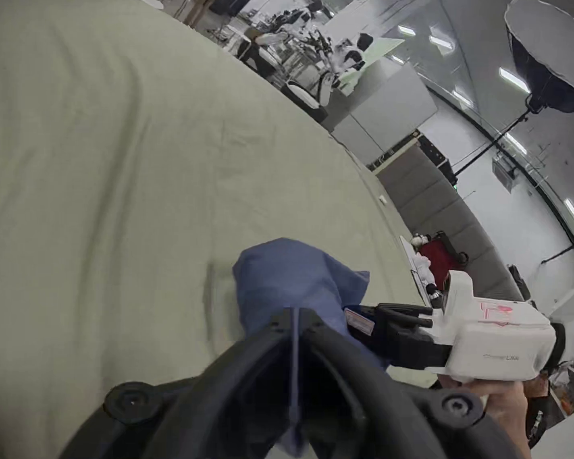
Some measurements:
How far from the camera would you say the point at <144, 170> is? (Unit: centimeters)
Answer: About 19.9 centimeters from the camera.
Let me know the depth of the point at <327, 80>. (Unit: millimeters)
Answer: Around 2585 millimeters.
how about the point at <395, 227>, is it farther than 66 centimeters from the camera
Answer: Yes.
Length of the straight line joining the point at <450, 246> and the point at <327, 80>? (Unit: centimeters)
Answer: Around 268.1 centimeters, point to point.
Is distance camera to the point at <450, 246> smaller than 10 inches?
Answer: No.
